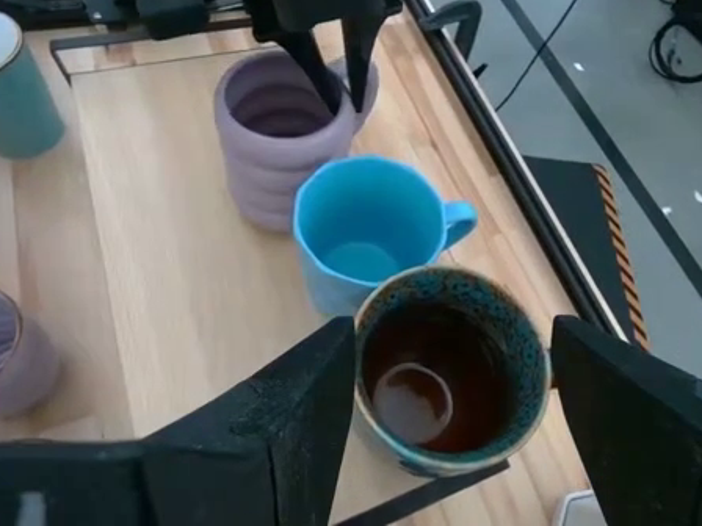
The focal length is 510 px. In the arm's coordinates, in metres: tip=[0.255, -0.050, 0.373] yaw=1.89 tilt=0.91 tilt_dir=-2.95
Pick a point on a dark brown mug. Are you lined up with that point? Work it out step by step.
Dark brown mug: at (447, 373)
Spot straight below the gripper: (387, 447)
Gap right in the picture ≈ 0.048 m
Gap up in the picture ≈ 0.063 m
Picture right, in the arm's axes = (cos(yaw), sin(yaw)) = (cos(1.89), sin(1.89)) = (-0.314, 0.949)
Picture up, in the arm's axes = (-sin(yaw), cos(yaw)) = (-0.949, -0.314)
Move = gap right × picture right + gap up × picture up = 0.048 × (-0.314, 0.949) + 0.063 × (-0.949, -0.314) = (-0.075, 0.026) m
Goal = tip + move = (0.255, -0.050) + (-0.075, 0.026) = (0.180, -0.024) m
Length of the move = √((-0.075)² + 0.026²) = 0.079 m
Lined up (within 0.02 m)? 0.079 ≥ 0.02, so no
